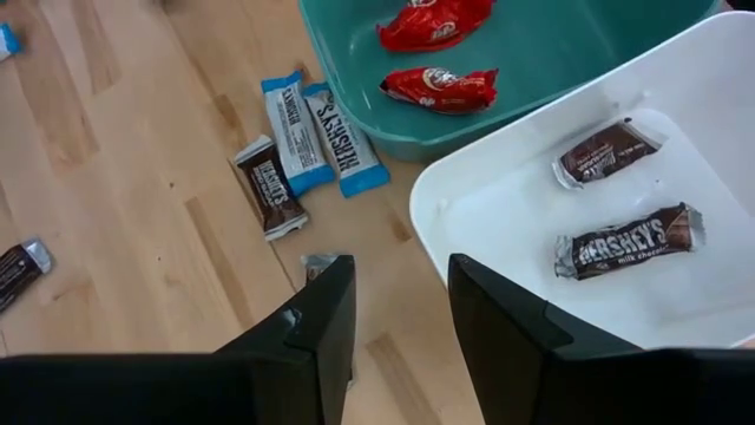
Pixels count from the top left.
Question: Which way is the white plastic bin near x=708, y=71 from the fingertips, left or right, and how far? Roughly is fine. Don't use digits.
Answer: right seventeen centimetres

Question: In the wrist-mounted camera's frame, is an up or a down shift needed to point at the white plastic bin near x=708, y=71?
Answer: up

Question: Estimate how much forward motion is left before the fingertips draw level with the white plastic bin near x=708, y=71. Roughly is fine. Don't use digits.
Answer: thirteen centimetres

